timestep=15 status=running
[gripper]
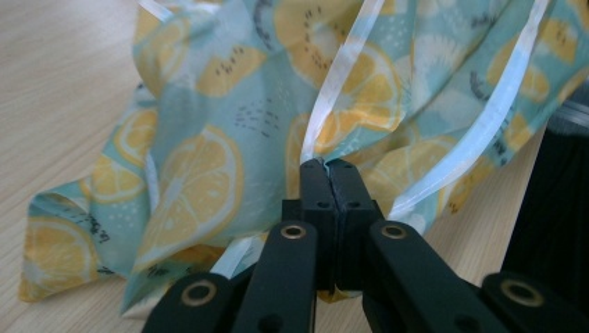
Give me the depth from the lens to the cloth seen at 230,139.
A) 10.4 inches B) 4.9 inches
B
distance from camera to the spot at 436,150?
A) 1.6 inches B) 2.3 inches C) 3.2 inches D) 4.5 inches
D
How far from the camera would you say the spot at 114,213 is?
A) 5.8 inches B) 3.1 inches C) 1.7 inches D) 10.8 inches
A
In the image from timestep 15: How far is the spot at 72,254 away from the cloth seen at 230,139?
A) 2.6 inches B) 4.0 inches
B
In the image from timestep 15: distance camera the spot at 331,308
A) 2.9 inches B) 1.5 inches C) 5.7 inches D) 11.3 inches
C
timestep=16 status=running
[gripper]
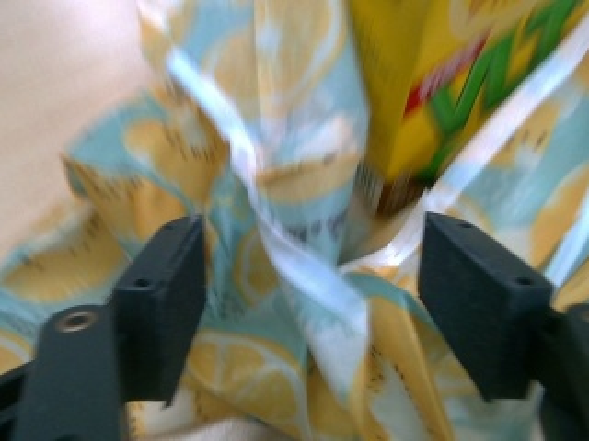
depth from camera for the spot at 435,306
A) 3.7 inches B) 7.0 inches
A
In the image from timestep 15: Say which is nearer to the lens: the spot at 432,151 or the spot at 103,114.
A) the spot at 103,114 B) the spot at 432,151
B
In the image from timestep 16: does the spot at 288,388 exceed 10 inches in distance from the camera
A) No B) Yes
A
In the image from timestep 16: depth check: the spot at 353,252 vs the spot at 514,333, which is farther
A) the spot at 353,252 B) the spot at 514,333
A
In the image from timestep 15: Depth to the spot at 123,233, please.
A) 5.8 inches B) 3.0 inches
A
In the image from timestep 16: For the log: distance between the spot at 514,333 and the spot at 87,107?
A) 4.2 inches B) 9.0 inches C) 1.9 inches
B
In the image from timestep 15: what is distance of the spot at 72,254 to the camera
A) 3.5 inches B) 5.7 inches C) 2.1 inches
B
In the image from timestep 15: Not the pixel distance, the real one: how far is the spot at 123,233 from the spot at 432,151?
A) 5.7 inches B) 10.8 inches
A
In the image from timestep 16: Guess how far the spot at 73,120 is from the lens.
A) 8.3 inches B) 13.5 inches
A
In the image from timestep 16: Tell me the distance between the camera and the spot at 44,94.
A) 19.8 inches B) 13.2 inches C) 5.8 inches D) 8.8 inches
D
